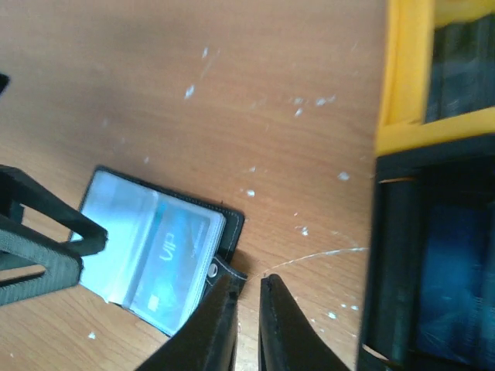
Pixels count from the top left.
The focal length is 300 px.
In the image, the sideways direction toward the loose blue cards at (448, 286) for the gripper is right.
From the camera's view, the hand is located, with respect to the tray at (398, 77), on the left.
